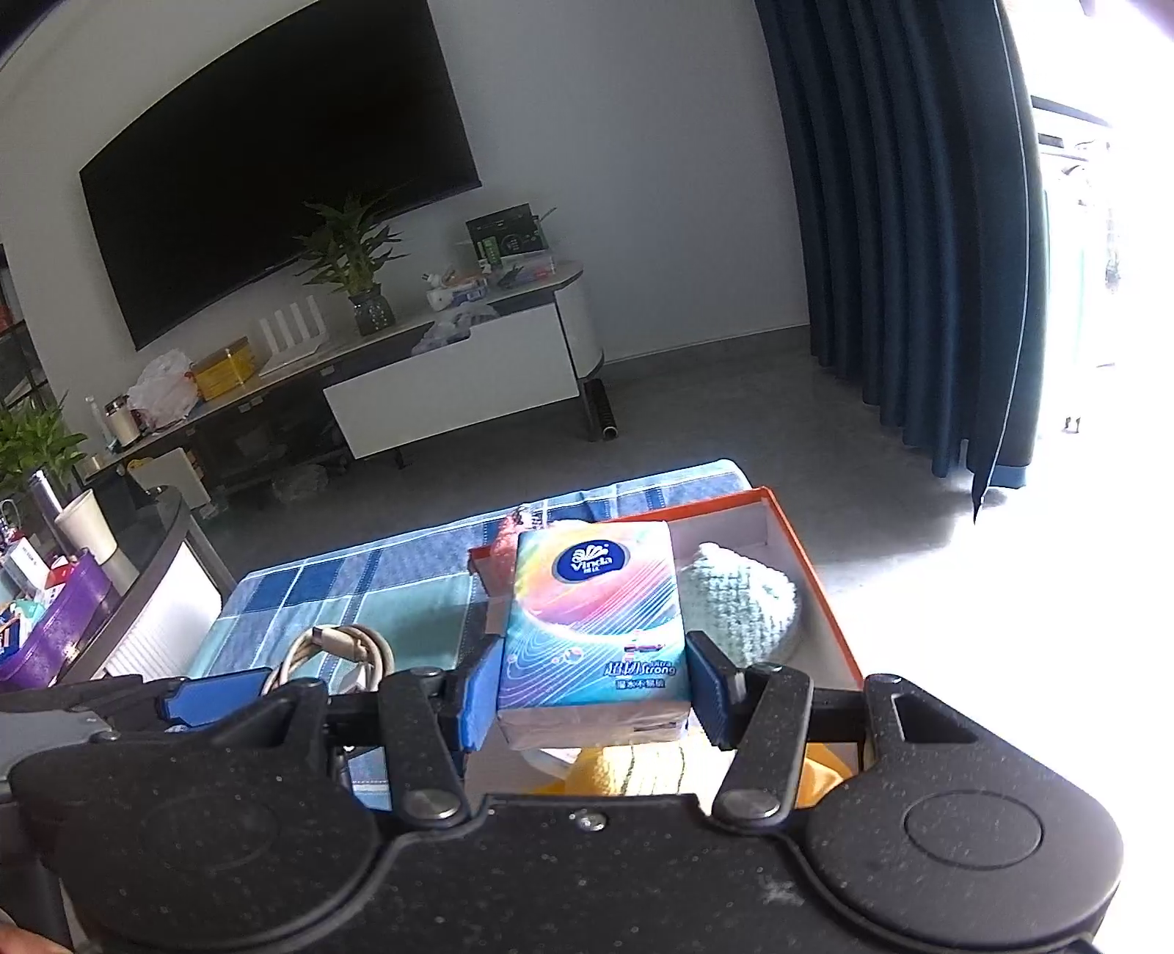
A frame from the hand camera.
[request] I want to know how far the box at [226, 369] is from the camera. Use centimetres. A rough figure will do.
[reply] 139 cm.
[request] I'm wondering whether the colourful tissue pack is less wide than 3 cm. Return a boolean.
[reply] False
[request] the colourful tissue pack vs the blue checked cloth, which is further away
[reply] The blue checked cloth.
